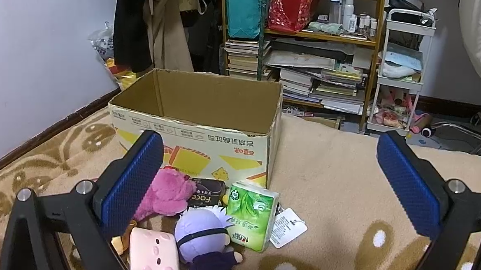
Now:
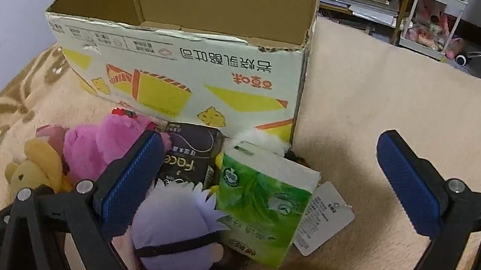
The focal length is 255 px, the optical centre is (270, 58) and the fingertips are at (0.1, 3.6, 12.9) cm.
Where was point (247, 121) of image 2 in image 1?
[241, 175]
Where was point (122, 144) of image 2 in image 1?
[171, 185]
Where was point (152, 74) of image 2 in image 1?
[188, 149]
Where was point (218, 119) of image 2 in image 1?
[224, 175]
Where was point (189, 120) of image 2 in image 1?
[206, 176]
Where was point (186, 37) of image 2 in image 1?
[212, 129]
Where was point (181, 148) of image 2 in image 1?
[202, 191]
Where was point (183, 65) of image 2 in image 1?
[208, 144]
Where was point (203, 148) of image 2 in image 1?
[215, 190]
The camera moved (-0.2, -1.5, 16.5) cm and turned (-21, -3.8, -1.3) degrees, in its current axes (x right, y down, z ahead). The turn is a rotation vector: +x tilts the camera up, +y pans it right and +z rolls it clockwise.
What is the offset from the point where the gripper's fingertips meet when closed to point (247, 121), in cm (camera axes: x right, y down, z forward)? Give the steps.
Same point in image 1: (241, 175)
Lens distortion: too large to triangulate
Depth ≈ 18.5 cm
Right of the camera ≈ -1.8 cm
Down from the camera ≈ 4.7 cm
Offset = (right, down, depth) - fingertips = (-1.8, 4.7, 18.5) - (0.1, 3.6, 12.9) = (-1.9, 1.1, 5.6) cm
Would closing now pinch that exact spot? no
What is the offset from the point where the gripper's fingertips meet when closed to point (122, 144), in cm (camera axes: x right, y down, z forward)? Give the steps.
Same point in image 1: (171, 185)
Lens distortion: significant, but it mostly cancels in the depth
With the camera's turn undone = (171, 185) rotated by (21, 3.8, 1.3) degrees = (197, 79)
Disparity in x = 197 - 122 = 75 px
Pixels from centre = 197 - 270 = -73 px
Depth = (focal length × move right - pixels from centre × move ahead) / disparity = (255 × (-0.2) - (-73) × 16.5) / 75 = (-51 - (-1204.5)) / 75 = 1153.5 / 75 = 15.4 cm
Right of the camera ≈ -10.8 cm
Down from the camera ≈ 6.2 cm
Offset = (right, down, depth) - fingertips = (-10.8, 6.2, 15.4) - (0.1, 3.6, 12.9) = (-10.9, 2.6, 2.5) cm
Would closing now pinch that exact spot? no
